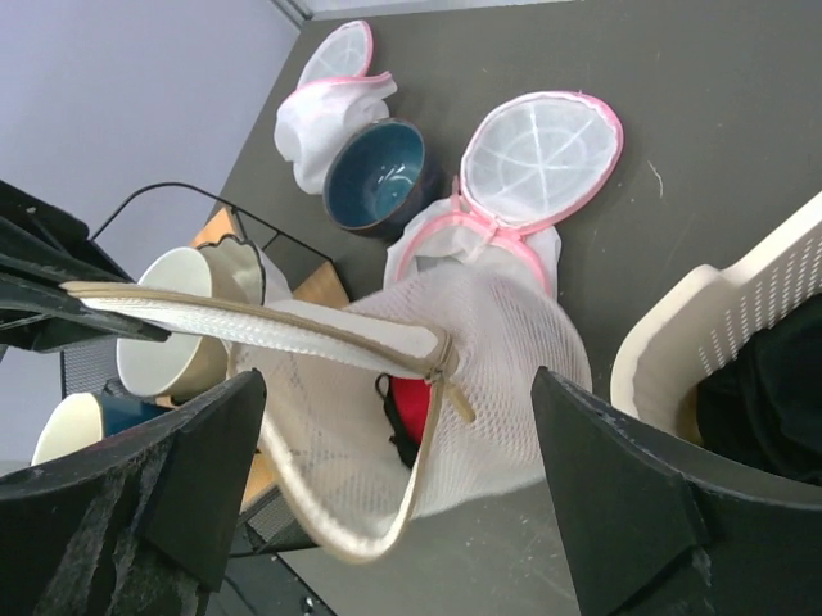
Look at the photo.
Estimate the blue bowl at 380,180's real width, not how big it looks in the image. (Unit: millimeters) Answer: Roughly 136 millimeters.
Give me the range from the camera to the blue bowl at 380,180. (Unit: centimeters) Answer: Depth: 61.9 centimeters.
